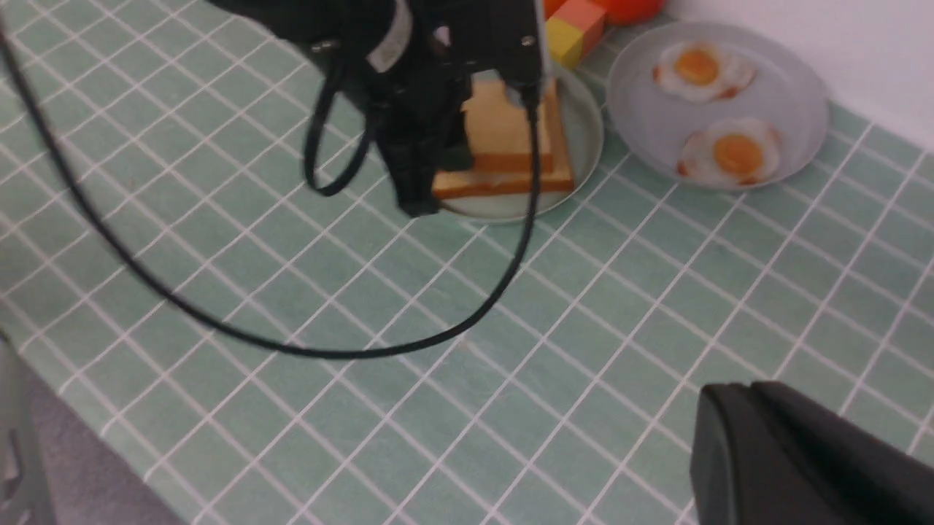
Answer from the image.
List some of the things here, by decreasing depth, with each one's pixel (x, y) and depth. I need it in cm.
1. fried egg: [702, 72], 61.2 cm
2. gray plate: [786, 93], 60.2 cm
3. yellow block: [565, 41], 59.8 cm
4. gray plate: [581, 119], 58.8 cm
5. fried egg: [744, 152], 56.9 cm
6. bread slice: [500, 137], 54.6 cm

